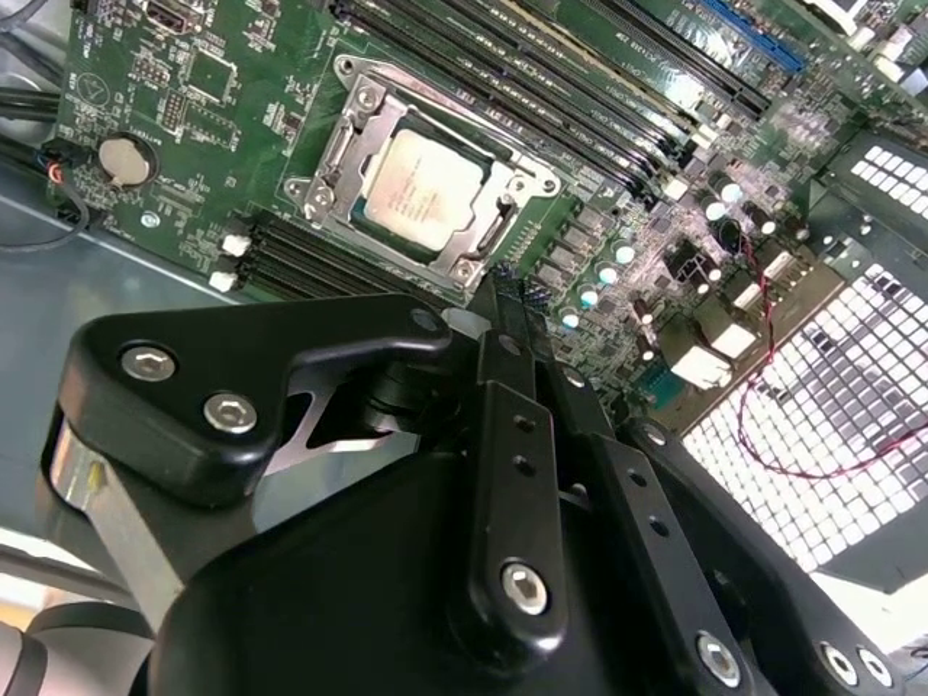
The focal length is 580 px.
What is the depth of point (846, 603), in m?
0.174
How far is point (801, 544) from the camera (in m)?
0.199
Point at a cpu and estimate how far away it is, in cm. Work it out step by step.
Position in the image: (422, 183)
Endpoints: (377, 167), (470, 217)
Span in the image = √((470 - 377)² + (217 - 167)²) = 106 px
Actual span ≈ 4.4 cm
Depth = focal length × actual span / span in the image = 580 × 4.4 / 106 = 24.1 cm
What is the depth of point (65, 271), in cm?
23.5
